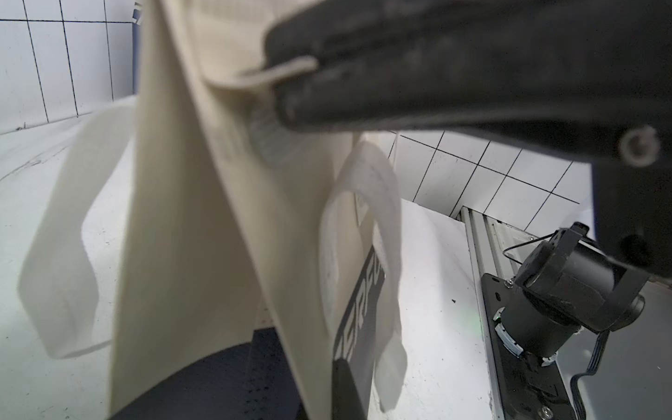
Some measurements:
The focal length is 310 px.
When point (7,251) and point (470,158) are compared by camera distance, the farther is point (470,158).
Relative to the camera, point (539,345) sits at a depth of 36.2 centimeters.
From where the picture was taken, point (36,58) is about 46.2 centimeters away.
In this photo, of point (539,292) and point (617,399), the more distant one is point (617,399).
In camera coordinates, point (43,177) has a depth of 36.9 centimeters.
